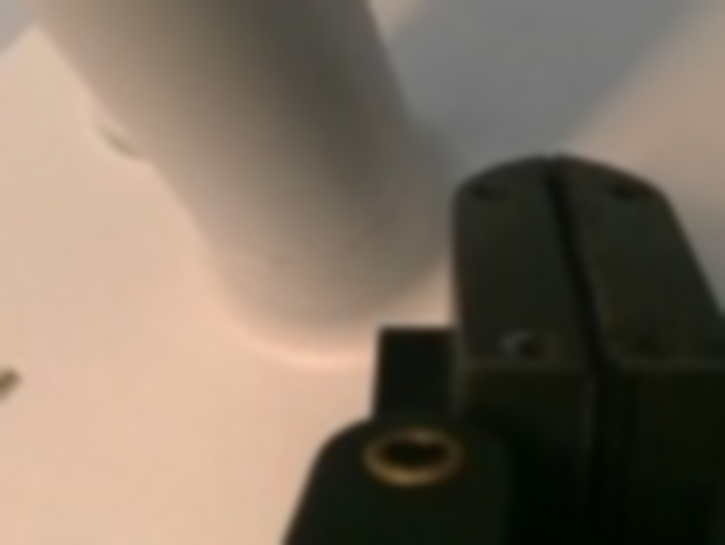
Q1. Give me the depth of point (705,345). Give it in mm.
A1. 72 mm

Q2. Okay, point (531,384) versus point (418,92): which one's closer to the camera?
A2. point (531,384)

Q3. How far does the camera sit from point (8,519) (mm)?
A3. 122 mm

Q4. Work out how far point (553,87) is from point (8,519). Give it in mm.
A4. 69 mm

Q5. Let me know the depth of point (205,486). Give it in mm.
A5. 118 mm

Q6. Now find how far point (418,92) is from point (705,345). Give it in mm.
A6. 64 mm

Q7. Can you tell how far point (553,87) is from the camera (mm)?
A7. 127 mm

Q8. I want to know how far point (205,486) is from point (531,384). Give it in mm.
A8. 54 mm

